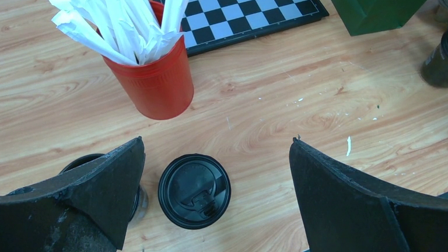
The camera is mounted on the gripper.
In camera coordinates, the lid at (195, 191) has a depth of 32 centimetres.
Measured point to point, the black-lidded cup at (442, 65) and the lid at (195, 191) are 43 centimetres apart.
The breadth of the lid at (195, 191) is about 9 centimetres.
